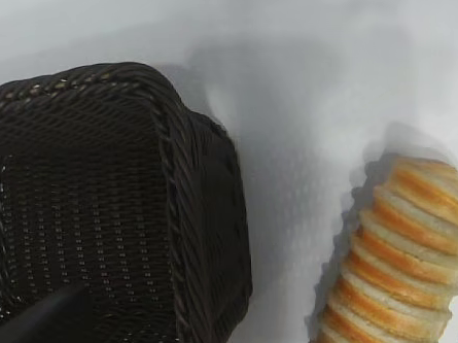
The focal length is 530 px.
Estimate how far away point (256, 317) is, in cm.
33.6
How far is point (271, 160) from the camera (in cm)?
33.4
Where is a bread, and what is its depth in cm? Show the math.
Pixel: (399, 290)
Edge pixels: (341, 267), (450, 312)
Apparent size = √((450 - 341)² + (312 - 267)²) = 118 px
Physical size ≈ 5.8 cm
Distance = focal length · physical size / apparent size = 530 · 5.8 / 118 = 26.1 cm
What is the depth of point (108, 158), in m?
0.370
